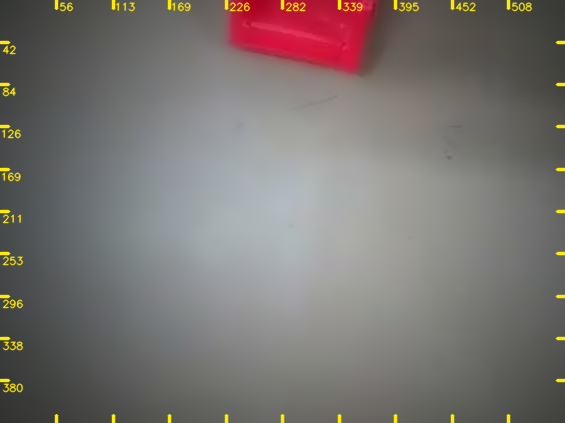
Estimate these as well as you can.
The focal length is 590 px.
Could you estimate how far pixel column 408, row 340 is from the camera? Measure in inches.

20.6

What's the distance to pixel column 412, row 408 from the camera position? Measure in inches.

20.6

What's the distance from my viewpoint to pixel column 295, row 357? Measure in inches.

20.7

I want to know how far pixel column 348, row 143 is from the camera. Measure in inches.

20.5

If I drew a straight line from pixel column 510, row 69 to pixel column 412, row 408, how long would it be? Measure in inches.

12.4

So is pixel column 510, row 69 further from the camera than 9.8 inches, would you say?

Yes

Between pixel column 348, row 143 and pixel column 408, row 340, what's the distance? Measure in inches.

7.2

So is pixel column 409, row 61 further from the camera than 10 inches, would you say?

Yes

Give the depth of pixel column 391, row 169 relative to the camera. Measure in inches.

20.5

